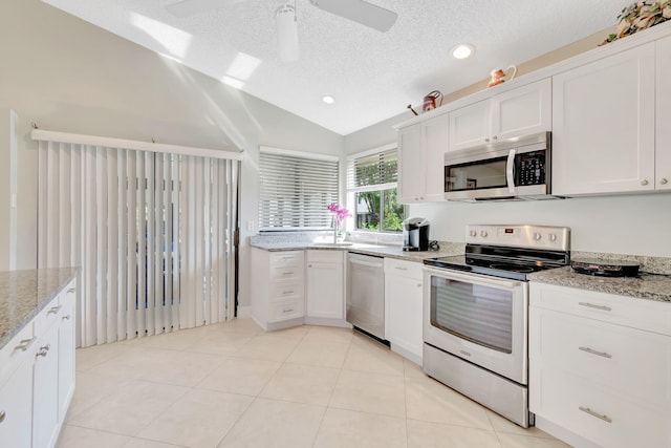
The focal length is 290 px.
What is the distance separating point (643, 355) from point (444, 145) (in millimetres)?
1813

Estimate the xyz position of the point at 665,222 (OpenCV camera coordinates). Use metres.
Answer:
(1.88, -0.01, 1.68)

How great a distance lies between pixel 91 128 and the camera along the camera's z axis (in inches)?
111

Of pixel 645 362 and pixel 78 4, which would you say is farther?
pixel 78 4

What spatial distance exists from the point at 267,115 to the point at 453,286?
3011 millimetres

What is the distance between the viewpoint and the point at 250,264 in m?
3.67

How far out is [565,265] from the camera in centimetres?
199

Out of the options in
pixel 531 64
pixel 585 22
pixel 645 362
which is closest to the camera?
pixel 645 362

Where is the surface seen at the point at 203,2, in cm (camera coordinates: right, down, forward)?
(-72, -120, 160)

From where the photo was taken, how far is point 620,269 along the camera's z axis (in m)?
1.58

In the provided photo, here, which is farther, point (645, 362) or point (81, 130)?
point (81, 130)

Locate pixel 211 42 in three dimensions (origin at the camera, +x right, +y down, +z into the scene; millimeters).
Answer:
(-1158, -1691, 2740)

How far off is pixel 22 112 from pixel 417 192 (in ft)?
11.8

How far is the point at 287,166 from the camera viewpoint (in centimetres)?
396

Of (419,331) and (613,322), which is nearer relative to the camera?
(613,322)

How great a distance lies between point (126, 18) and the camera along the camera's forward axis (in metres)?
2.64

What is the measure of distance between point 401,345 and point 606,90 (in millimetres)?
2262

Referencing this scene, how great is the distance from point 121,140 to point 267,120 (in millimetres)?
1608

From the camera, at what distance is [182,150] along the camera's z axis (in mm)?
3139

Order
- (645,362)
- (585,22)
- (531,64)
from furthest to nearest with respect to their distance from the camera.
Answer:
(531,64)
(585,22)
(645,362)

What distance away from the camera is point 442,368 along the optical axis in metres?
2.18

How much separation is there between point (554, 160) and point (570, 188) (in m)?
0.21

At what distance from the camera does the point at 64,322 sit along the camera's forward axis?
64.2 inches
